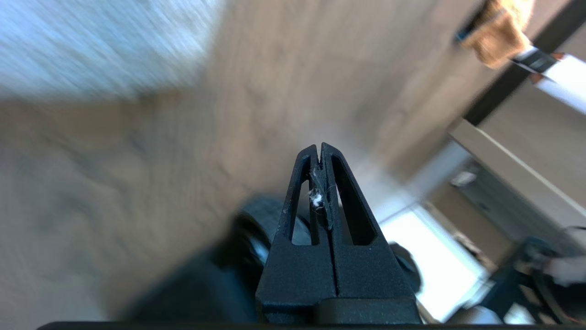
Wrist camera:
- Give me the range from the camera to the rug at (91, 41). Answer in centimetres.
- About 16.0 centimetres
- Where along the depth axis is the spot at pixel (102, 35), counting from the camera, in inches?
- About 6.4 inches
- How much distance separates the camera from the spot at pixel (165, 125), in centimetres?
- About 26.5 centimetres
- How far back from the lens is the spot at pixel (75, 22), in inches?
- About 5.9 inches
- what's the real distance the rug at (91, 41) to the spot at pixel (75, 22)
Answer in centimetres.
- About 1.1 centimetres
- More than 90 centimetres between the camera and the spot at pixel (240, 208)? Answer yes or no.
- No
